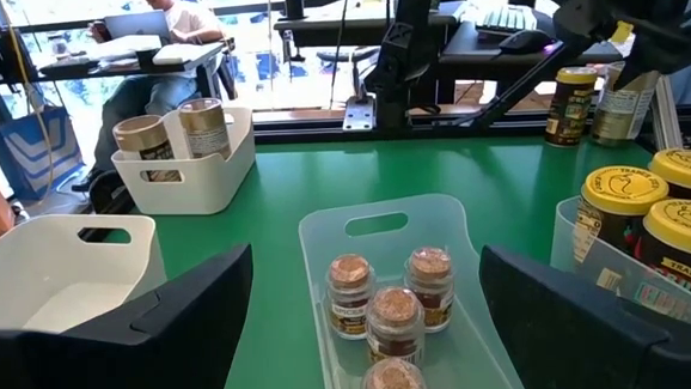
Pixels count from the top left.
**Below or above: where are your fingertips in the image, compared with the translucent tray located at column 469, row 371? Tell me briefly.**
In the image, the fingertips are above the translucent tray located at column 469, row 371.

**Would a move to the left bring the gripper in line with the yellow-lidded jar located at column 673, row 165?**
no

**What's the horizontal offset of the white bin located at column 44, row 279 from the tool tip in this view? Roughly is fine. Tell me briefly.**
Just about 0.28 meters left.

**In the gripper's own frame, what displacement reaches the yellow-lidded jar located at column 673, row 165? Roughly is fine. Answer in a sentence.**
Move the gripper 0.25 meters right, 0.02 meters down and 0.18 meters forward.

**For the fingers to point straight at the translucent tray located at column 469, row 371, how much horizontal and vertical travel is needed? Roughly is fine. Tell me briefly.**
0.10 meters right and 0.16 meters down should do it.

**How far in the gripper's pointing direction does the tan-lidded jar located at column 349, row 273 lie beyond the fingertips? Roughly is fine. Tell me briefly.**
Approx. 0.15 meters.

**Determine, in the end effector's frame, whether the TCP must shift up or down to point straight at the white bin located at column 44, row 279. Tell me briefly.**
Move the gripper down.

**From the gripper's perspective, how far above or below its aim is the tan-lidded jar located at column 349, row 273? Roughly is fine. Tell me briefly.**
Shift 0.10 meters down to line up.

